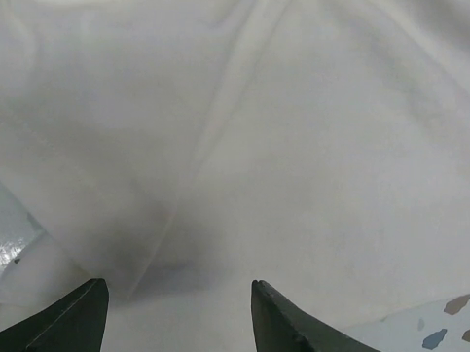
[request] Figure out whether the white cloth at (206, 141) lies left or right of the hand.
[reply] right
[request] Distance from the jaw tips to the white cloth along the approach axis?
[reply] approximately 2.2 in
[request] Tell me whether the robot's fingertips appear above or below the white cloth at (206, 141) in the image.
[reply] below
